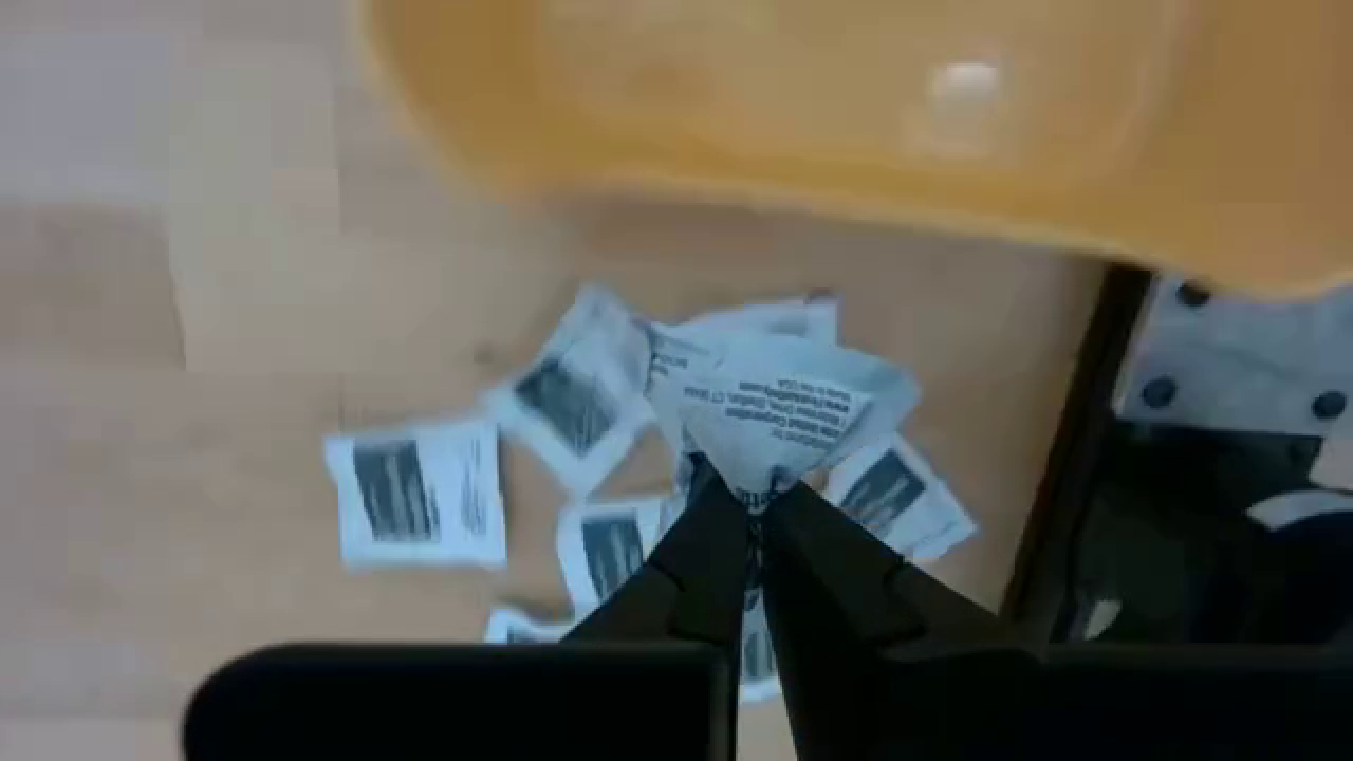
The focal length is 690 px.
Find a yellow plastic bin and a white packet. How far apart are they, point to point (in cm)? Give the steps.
Yellow plastic bin: pixel (1115, 127), depth ≈ 19.6 cm
White packet: pixel (415, 472), depth ≈ 22.4 cm
Gap in the image plane ≈ 23.7 cm
Depth gap = 22.4 - 19.6 = 2.8 cm
Total distance = sqrt(gap in the image plane^2 + depth gap^2) = sqrt(23.7^2 + 2.8^2) = 23.9 cm
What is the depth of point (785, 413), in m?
0.10
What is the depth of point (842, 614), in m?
0.06
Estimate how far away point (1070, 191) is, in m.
0.20
